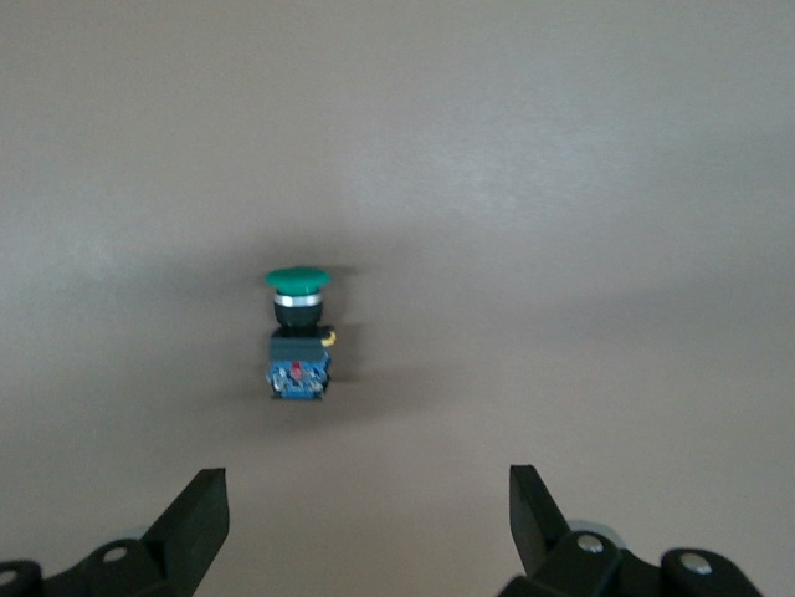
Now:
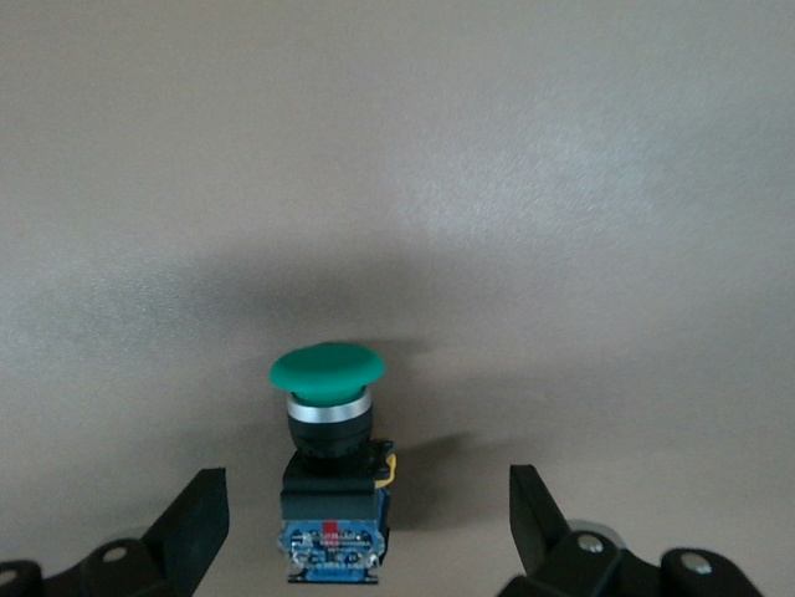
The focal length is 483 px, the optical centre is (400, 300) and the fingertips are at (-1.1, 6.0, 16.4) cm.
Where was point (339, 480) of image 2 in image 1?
[302, 339]
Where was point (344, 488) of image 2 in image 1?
[305, 344]
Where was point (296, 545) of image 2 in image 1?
[276, 376]
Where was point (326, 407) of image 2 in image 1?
[295, 296]
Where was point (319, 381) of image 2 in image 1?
[292, 282]
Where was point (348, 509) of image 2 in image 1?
[307, 356]
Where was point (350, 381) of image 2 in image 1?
[310, 283]
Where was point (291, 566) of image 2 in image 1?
[272, 390]
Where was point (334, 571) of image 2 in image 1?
[297, 392]
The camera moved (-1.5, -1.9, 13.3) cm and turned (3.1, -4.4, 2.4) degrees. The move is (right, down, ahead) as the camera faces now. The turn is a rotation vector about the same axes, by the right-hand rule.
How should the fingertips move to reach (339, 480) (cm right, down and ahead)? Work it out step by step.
Same point in image 1: (302, 339)
Lens distortion: small
Corrected for the turn = (302, 339) rotated by (-3.1, 4.4, -2.4) degrees = (342, 368)
Disparity in y = 368 - 480 = -112 px
Pixels from centre = 368 - 300 = 68 px
Depth = (focal length × move down - pixels from centre × move ahead) / disparity = (483 × (-1.9) - 68 × 13.3) / (-112) = (-917.7 - 904.4) / (-112) = -1822.1 / (-112) = 16.3 cm
Right of the camera = (x - centre x) × depth / focal length = (339 - 400) × 16.3 / 483 = -2.1 cm
Down from the camera = (y - centre y) × depth / focal length = (480 - 300) × 16.3 / 483 = 6.1 cm
From the fingertips = (right, down, depth) - fingertips = (-2.1, 6.1, 16.3) - (-1.1, 6.0, 16.4) = (-1.0, 0.1, -0.1) cm
Is that point where the fingertips would close? yes
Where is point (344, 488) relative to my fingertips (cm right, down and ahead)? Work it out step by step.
Same point in image 1: (305, 344)
Lens distortion: small
Corrected for the turn = (305, 344) rotated by (-3.1, 4.4, -2.4) degrees = (345, 373)
Disparity in y = 373 - 488 = -115 px
Pixels from centre = 373 - 300 = 73 px
Depth = (focal length × move down - pixels from centre × move ahead) / disparity = (483 × (-1.9) - 73 × 13.3) / (-115) = (-917.7 - 970.9) / (-115) = -1888.6 / (-115) = 16.4 cm
Right of the camera = (x - centre x) × depth / focal length = (344 - 400) × 16.4 / 483 = -1.9 cm
Down from the camera = (y - centre y) × depth / focal length = (488 - 300) × 16.4 / 483 = 6.4 cm
From the fingertips = (right, down, depth) - fingertips = (-1.9, 6.4, 16.4) - (-1.1, 6.0, 16.4) = (-0.8, 0.4, 0.0) cm
Is that point where the fingertips would close? yes
